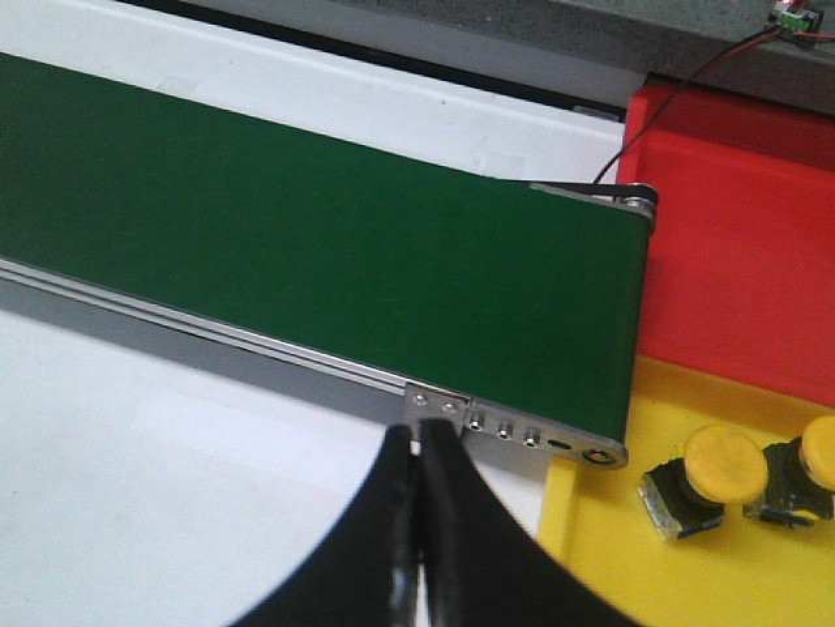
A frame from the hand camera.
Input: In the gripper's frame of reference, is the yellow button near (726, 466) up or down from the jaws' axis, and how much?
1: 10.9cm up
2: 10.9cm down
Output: 2
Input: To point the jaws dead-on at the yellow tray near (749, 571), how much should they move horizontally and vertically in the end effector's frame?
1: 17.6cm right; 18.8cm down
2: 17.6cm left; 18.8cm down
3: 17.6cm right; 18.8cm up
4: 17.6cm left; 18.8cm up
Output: 1
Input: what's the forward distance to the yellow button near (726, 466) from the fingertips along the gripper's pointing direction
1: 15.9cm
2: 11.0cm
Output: 1
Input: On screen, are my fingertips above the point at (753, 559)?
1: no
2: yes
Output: 2
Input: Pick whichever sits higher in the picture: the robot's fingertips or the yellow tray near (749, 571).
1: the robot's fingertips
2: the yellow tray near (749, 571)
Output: 1
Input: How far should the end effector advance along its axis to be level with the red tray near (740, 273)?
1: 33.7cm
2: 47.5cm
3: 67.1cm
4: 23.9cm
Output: 1
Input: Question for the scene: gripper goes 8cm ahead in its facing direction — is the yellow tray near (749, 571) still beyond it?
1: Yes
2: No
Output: 1
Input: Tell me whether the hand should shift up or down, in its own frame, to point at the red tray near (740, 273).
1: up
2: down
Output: 2
